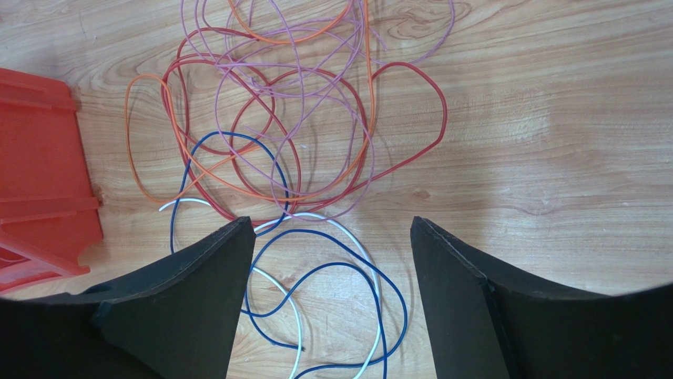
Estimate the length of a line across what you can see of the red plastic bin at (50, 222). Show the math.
True size ≈ 16.8 cm
Opposite edges: (51, 79), (51, 279)
Size in pixels = 279 - 79 = 200 px
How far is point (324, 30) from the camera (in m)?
0.212
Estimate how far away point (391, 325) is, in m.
0.208
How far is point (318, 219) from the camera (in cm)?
22.2
